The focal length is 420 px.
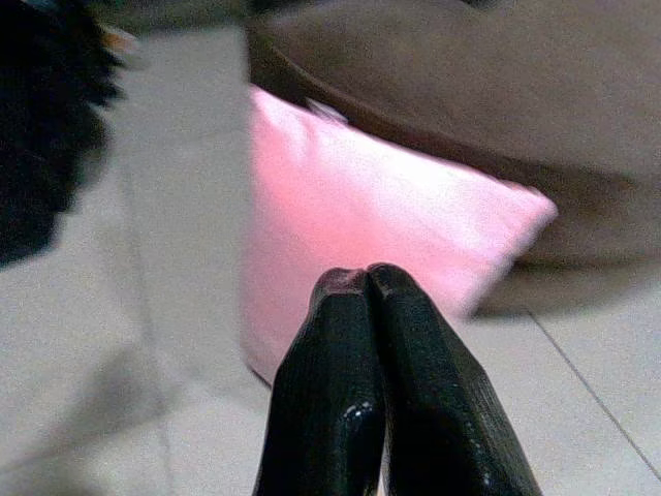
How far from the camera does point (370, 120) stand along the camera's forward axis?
39.3 cm

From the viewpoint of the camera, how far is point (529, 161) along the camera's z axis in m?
0.355

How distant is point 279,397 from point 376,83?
1.232 feet

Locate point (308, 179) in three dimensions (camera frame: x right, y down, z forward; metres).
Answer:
(-0.020, -0.057, 0.371)

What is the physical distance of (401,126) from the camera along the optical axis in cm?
37.9

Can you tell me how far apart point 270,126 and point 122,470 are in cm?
45.2

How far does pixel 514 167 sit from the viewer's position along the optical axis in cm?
36.0

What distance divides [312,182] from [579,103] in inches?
9.28

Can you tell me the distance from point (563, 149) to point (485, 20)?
153 millimetres

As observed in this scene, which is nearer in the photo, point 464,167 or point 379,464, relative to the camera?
point 379,464

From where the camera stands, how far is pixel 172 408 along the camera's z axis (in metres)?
0.561

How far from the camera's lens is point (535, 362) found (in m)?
0.611

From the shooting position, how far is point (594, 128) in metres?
0.348

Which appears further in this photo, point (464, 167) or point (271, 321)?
point (271, 321)

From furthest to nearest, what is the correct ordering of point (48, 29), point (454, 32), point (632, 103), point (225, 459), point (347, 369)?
point (48, 29) > point (225, 459) > point (454, 32) > point (632, 103) > point (347, 369)

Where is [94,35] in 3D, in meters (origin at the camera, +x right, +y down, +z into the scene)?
(-0.533, -0.469, 0.940)

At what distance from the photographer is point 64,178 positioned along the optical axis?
2.520 feet

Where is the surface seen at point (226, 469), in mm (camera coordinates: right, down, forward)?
(-130, 279, 518)

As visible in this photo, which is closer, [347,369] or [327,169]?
[347,369]

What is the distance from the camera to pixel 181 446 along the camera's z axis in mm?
533

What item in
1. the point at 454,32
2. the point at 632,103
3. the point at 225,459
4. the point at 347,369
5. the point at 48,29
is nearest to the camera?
the point at 347,369

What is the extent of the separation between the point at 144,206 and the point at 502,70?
66.1cm

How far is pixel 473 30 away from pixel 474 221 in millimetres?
201
